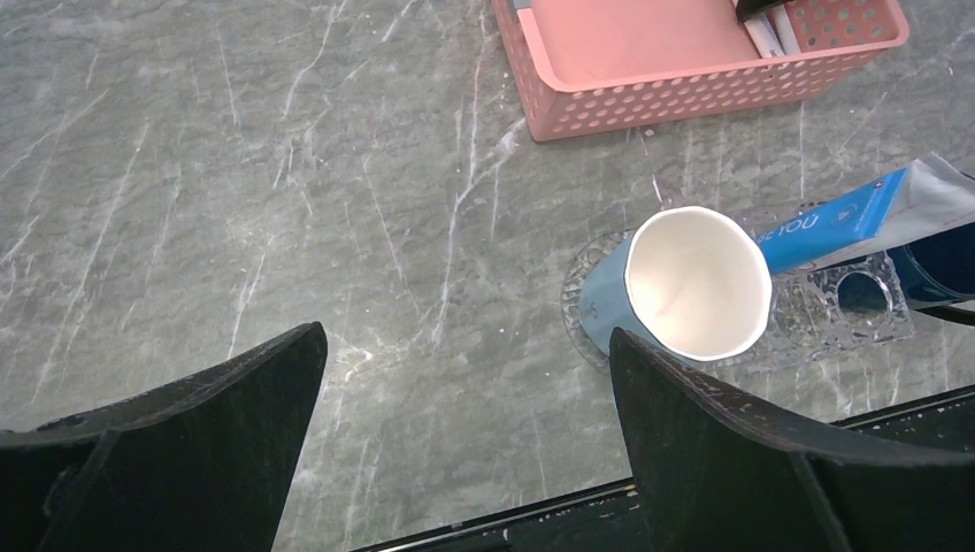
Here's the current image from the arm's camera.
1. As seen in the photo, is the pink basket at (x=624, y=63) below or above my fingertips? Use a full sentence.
In the photo, the pink basket at (x=624, y=63) is above the fingertips.
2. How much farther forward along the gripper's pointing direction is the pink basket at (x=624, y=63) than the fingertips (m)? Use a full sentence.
In the gripper's forward direction, the gap from the tips to the pink basket at (x=624, y=63) measures 0.330m.
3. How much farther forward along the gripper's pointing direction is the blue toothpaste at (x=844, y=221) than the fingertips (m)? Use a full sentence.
In the gripper's forward direction, the gap from the tips to the blue toothpaste at (x=844, y=221) measures 0.100m.
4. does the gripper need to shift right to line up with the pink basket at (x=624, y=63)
Yes
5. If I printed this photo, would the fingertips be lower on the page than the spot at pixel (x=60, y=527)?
No.
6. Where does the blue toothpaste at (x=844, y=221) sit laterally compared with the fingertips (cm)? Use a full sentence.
The left/right gap between the gripper fingers and the blue toothpaste at (x=844, y=221) measures 18.5cm to the right.
